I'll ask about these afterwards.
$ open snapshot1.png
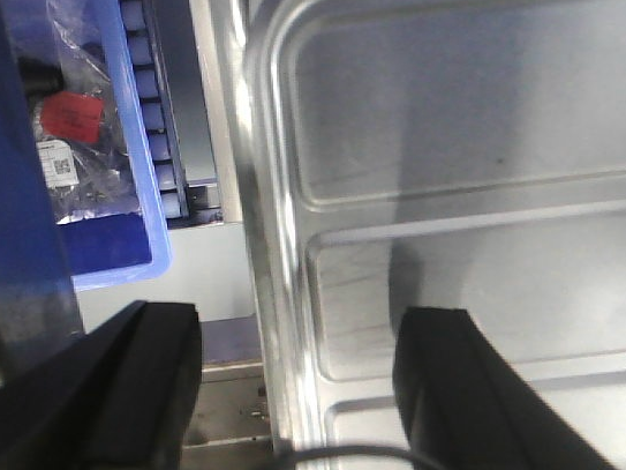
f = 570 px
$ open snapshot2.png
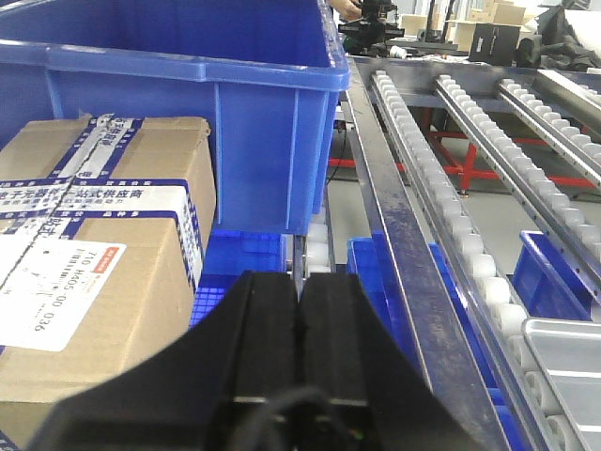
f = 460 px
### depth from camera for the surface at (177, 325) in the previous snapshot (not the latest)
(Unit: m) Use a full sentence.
Along the camera's viewing axis, the surface at (177, 325) in the previous snapshot (not the latest) is 0.110 m out.

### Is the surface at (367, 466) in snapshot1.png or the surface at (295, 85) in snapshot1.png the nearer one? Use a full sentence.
Checking the surface at (367, 466) in snapshot1.png against the surface at (295, 85) in snapshot1.png, the one with less depth is the surface at (295, 85) in snapshot1.png.

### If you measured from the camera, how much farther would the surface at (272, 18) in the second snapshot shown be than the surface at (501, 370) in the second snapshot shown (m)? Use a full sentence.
Behind the surface at (501, 370) in the second snapshot shown, at a greater camera distance, sits the surface at (272, 18) in the second snapshot shown, by 0.383 m.

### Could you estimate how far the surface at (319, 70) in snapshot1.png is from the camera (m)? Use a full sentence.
The photo places the surface at (319, 70) in snapshot1.png at a depth of 0.108 m.

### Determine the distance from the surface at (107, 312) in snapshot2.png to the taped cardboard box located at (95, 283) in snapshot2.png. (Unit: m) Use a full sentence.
Taking depth into account, the surface at (107, 312) in snapshot2.png and the taped cardboard box located at (95, 283) in snapshot2.png are 0.023 m apart.

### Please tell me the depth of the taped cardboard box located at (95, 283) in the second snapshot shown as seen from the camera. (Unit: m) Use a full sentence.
The range from the camera to the taped cardboard box located at (95, 283) in the second snapshot shown is 0.244 m.

